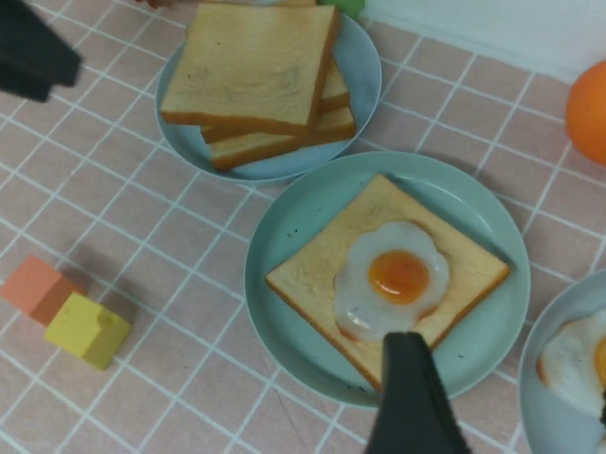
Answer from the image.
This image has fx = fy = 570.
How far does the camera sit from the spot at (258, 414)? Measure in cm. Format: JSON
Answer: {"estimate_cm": 37.0}
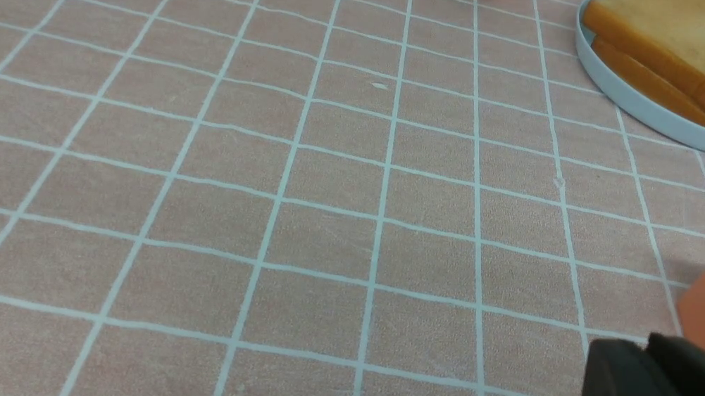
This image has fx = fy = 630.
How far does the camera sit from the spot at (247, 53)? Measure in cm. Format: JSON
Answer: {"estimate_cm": 42.7}
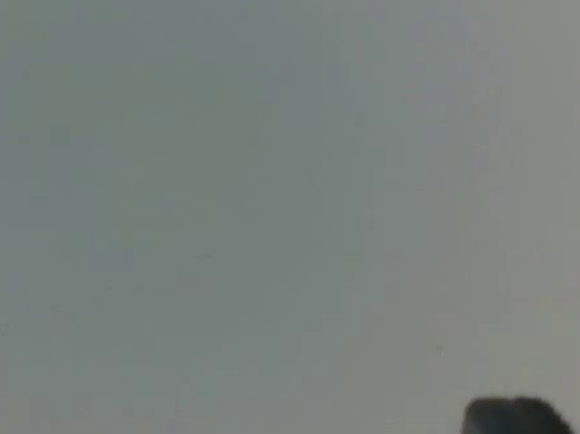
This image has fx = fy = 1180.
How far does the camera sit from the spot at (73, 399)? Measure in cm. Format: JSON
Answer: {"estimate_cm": 62.0}
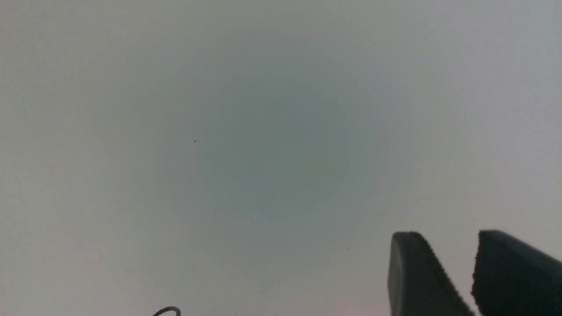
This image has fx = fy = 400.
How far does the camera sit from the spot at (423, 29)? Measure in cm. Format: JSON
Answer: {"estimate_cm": 53.0}
